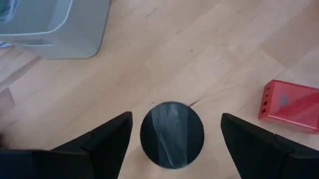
- Please give the horizontal and the vertical move that line up the jaws with the hourglass at <171, 133>. Roughly is fine. Answer in a sentence.
- Relative to where the gripper currently aims, the hourglass at <171, 133> lies 0.00 m to the left and 0.01 m down.
- How far to go forward till I'm level with the red block at <288, 105>? Roughly is fine. Answer in a sentence.
- Counting only the direction the gripper points, the red block at <288, 105> is ahead of the jaw tips by 0.06 m.
- Sideways, where's the red block at <288, 105> compared to the fingertips? Roughly is fine. Answer in a sentence.
- The left/right gap between the gripper fingers and the red block at <288, 105> measures 0.13 m to the right.
